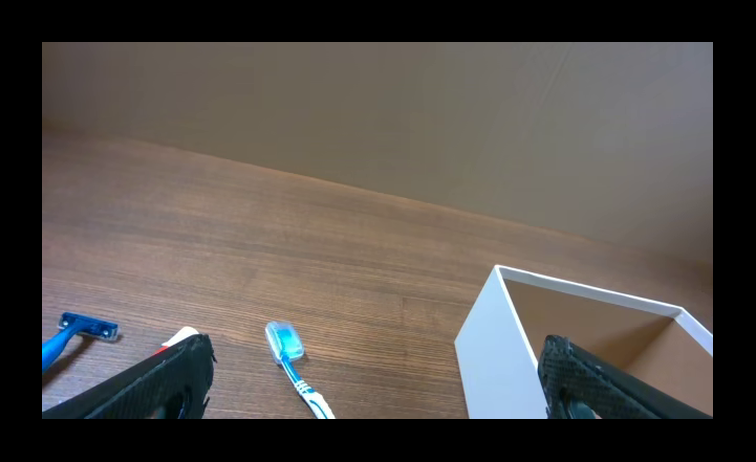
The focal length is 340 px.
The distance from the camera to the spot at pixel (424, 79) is 520 mm.
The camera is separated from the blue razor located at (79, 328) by 248 mm.
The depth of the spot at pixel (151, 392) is 71 mm.
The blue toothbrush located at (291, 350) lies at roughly 280 mm from the camera.
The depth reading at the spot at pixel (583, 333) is 327 mm.
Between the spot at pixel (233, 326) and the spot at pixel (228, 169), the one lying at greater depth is the spot at pixel (228, 169).
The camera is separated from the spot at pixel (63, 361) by 239 mm.
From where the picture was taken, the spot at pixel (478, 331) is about 295 mm away.
